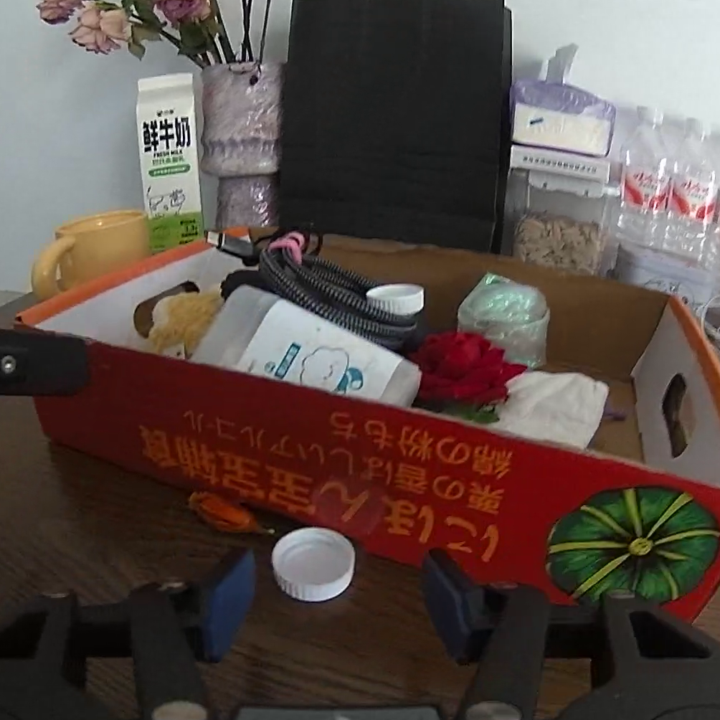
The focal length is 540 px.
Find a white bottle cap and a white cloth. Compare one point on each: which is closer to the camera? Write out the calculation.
White bottle cap: at (311, 561), depth: about 19.2 cm
White cloth: at (551, 406), depth: about 24.5 cm
Compare the depths: 19.2 < 24.5
Closer: white bottle cap
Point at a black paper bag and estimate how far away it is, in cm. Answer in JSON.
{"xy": [395, 89], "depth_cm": 48.6}
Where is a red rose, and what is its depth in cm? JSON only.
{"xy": [463, 367], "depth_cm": 24.4}
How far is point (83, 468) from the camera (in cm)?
25.0
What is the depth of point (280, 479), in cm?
20.1
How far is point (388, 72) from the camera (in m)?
0.479
